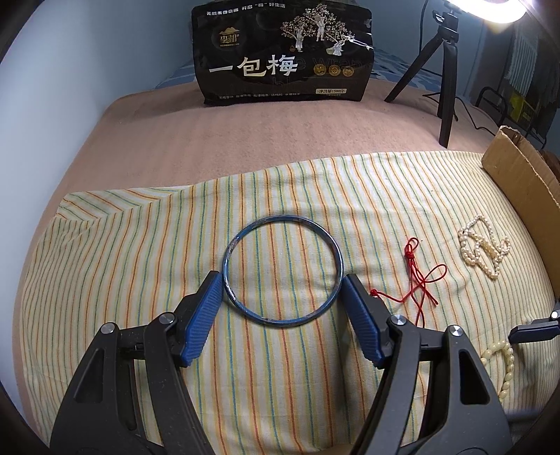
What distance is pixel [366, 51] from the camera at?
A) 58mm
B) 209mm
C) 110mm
B)
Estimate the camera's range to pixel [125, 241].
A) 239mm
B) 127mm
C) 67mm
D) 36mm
B)
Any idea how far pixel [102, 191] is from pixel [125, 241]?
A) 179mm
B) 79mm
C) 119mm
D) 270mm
B)
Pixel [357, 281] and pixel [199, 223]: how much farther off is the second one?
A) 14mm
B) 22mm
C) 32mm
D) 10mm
C)
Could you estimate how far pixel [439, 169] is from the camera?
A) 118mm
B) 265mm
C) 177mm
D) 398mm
C)
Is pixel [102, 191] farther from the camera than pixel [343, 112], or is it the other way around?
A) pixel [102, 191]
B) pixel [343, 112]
B)
